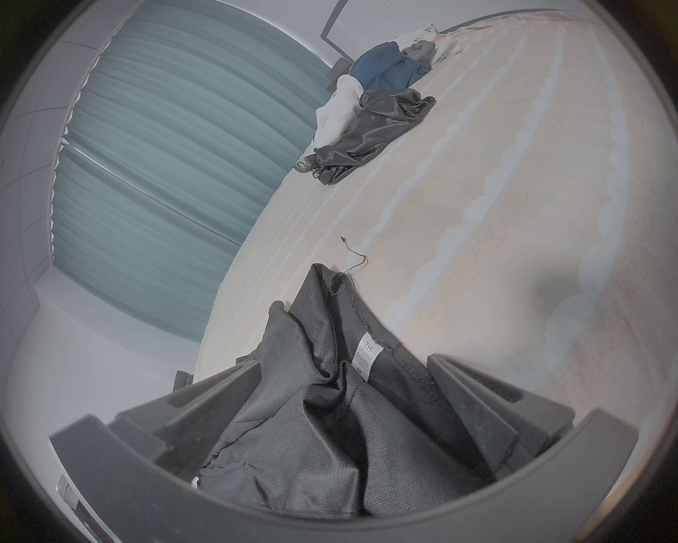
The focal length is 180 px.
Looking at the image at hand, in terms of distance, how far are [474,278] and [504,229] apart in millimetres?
34

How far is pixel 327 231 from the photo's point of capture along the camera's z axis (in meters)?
0.24

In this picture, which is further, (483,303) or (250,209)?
(250,209)

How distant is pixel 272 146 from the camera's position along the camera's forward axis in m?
1.23

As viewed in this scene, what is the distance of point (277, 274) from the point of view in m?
0.32

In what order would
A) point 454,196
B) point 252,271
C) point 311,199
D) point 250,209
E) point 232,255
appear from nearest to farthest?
point 454,196
point 311,199
point 252,271
point 250,209
point 232,255

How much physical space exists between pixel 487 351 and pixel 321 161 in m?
0.34

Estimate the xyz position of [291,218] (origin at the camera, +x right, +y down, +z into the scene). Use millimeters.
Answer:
(-112, -127, 419)

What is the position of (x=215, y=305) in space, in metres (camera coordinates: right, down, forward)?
(-0.837, 0.227, 1.090)

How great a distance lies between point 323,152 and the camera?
280 mm

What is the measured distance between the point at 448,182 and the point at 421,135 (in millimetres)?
105

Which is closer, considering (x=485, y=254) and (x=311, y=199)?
(x=485, y=254)

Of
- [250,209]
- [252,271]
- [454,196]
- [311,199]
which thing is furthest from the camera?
[250,209]

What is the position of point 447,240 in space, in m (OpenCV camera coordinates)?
(0.071, -0.021, 0.108)

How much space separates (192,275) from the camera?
1.56 metres

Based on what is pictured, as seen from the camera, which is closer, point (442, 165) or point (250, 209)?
point (442, 165)

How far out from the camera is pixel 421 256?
0.12 metres

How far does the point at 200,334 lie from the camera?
1.96m

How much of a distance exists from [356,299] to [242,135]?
162.2 cm

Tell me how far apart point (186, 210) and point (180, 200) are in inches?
4.03

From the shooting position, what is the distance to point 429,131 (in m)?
0.17

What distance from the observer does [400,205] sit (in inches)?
6.12

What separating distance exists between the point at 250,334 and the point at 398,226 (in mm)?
302
